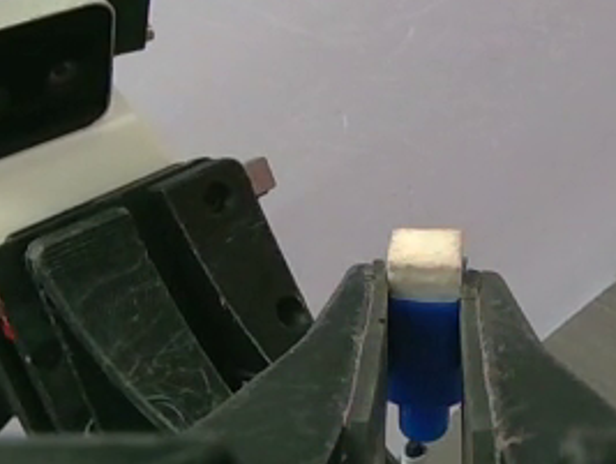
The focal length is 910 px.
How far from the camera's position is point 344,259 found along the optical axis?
811 mm

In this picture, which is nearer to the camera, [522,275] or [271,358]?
[271,358]

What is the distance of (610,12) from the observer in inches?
31.93

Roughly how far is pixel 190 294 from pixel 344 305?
0.324 feet

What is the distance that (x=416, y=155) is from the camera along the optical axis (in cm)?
80.2

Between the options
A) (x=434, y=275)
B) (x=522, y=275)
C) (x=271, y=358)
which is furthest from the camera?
(x=522, y=275)

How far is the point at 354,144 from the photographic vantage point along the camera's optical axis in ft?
2.579

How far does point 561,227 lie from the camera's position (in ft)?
2.803

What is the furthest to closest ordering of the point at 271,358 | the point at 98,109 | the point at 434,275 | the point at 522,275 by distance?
the point at 522,275 > the point at 98,109 > the point at 271,358 > the point at 434,275

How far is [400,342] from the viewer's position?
139mm

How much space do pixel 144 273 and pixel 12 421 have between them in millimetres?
152

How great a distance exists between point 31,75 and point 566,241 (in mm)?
722

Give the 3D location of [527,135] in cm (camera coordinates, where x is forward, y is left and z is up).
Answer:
(82.2, -20.4, 9.0)

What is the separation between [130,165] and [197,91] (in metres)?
0.522

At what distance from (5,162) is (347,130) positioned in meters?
0.571

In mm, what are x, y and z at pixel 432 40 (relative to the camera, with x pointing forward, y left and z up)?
(779, -109, 167)

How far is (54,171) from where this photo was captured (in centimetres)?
22.7

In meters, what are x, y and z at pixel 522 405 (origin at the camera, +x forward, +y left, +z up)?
(0.087, -0.021, -0.017)

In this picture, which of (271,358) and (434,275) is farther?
(271,358)

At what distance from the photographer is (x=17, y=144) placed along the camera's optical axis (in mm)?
224

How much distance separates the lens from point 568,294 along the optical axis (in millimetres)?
875

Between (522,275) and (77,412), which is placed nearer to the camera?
(77,412)

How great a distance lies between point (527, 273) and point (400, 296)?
2.457 ft
